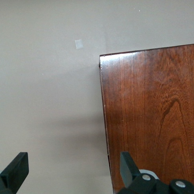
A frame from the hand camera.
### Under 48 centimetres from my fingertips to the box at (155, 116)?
yep

